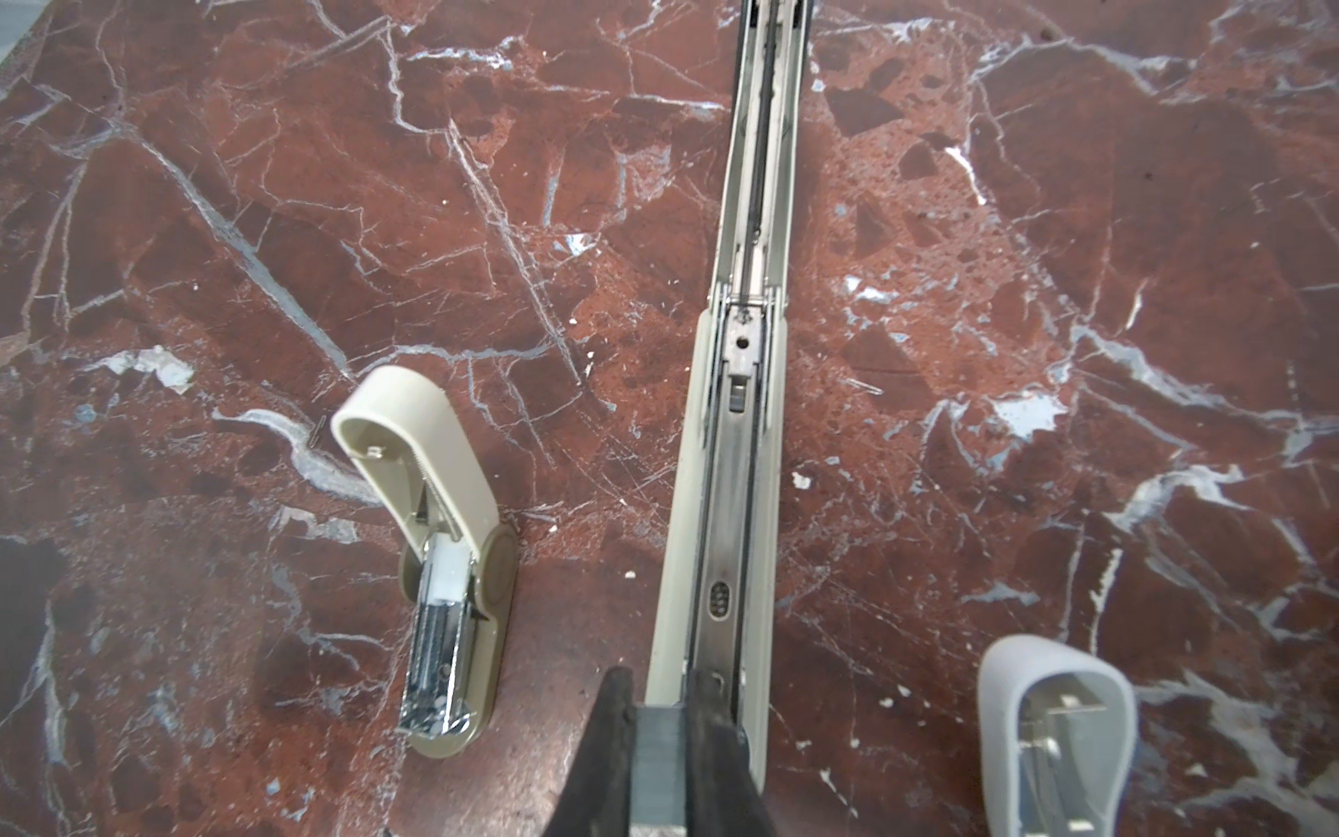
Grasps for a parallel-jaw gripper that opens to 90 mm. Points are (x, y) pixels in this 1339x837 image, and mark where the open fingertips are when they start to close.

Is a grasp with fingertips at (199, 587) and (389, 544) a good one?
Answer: No

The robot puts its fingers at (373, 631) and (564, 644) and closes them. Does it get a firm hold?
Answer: Yes

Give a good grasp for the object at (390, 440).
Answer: [[374, 663], [504, 370]]

